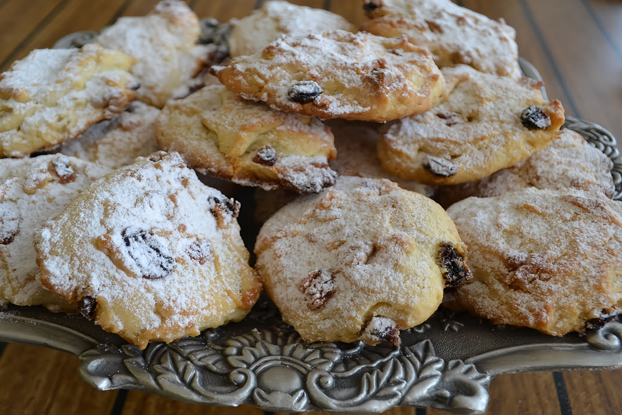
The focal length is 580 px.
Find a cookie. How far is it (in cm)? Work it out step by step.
Location: (337, 75)
Edges: (213, 71), (442, 80)
Apparent span = sqrt((442 - 213)**2 + (80 - 71)**2) = 229 px
Physical span ~ 7.6 cm
Depth = focal length * physical span / apparent span = 580 * 7.6 / 229 = 19.2 cm
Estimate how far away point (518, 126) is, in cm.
20.1
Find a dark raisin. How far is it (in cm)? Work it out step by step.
Location: (147, 253)
Edges: (125, 229), (167, 274)
Apparent span = sqrt((167 - 125)**2 + (274 - 229)**2) = 62 px
Physical span ~ 1.7 cm
Depth = focal length * physical span / apparent span = 580 * 1.7 / 62 = 15.9 cm
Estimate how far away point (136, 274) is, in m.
0.16
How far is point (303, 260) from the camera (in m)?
0.18
